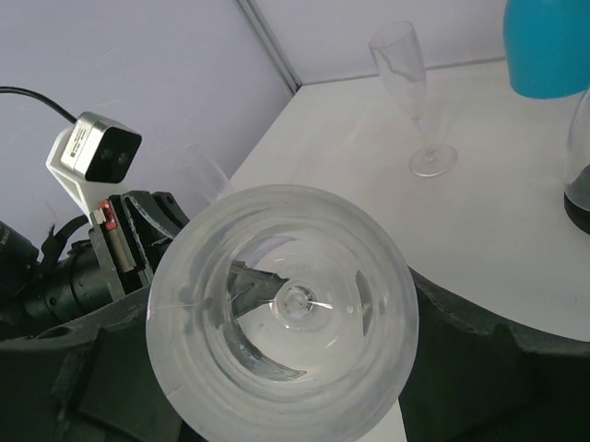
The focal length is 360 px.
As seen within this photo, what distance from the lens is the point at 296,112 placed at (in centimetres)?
86.7

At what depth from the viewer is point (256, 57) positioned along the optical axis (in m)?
0.896

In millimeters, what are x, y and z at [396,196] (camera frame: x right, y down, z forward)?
(150, -37, 545)

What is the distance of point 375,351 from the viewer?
91mm

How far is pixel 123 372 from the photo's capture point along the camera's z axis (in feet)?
0.251

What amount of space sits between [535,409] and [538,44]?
0.310m

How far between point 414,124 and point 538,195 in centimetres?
25.4

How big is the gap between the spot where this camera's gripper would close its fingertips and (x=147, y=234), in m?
0.127

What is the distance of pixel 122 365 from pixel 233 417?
27 millimetres

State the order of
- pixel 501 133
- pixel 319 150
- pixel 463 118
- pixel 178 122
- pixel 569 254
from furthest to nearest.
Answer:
pixel 178 122 → pixel 319 150 → pixel 463 118 → pixel 501 133 → pixel 569 254

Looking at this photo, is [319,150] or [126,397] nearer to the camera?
[126,397]

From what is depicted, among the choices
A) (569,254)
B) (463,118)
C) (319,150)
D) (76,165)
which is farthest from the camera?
(319,150)

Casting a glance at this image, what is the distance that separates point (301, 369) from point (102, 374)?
46 millimetres

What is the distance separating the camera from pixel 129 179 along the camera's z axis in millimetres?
727

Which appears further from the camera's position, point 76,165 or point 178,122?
point 178,122

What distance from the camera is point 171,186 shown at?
0.792 m

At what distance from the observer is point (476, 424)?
0.073 m

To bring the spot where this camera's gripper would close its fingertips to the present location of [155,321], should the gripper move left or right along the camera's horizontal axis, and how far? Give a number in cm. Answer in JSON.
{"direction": "left", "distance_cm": 3.2}

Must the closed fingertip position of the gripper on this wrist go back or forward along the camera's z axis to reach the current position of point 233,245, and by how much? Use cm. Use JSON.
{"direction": "back", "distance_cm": 5.0}

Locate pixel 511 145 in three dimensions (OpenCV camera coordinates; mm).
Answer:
(298, -105, 498)

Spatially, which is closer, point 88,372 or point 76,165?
point 88,372

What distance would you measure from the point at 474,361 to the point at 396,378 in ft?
0.073

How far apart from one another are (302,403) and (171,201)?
226 millimetres

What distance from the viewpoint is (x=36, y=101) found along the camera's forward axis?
599 millimetres

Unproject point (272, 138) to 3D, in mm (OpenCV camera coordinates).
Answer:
(-60, -193, 847)

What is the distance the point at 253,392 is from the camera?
8.6cm

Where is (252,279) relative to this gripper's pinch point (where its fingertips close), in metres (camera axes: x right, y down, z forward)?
(-0.011, 0.000, -0.047)
